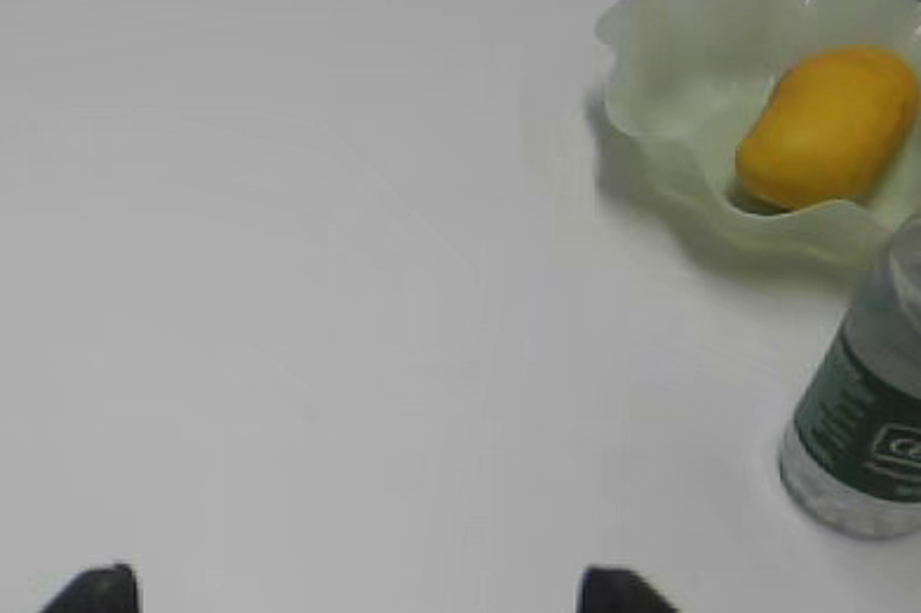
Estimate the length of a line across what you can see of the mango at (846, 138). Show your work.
Actual size ≈ 6.2 cm
Opposite edges: (774, 94), (888, 164)
Apparent size = √((888 - 774)² + (164 - 94)²) = 134 px
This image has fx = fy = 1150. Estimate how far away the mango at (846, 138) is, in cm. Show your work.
Distance from the camera = focal length × actual size / apparent size = 1150 × 6.2 / 134 = 53.2 cm
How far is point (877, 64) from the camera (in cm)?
55.9
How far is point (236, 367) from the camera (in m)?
0.472
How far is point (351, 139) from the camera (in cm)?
58.2
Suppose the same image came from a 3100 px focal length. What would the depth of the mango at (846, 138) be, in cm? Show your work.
Distance from the camera = focal length × actual size / apparent size = 3100 × 6.2 / 134 = 143.4 cm
